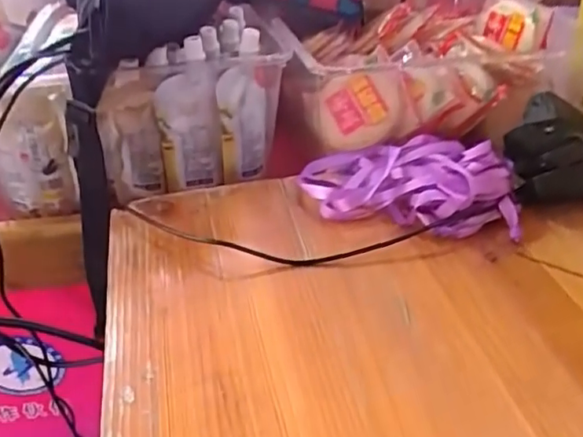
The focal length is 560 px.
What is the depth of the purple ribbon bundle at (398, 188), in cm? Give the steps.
Endpoints: (299, 185), (518, 206)
Physical size ≈ 18.4 cm
Size in the image = √((518 − 299)² + (206 − 185)²) = 220 px
Depth = focal length × physical size / size in the image = 560 × 18.4 / 220 = 46.8 cm
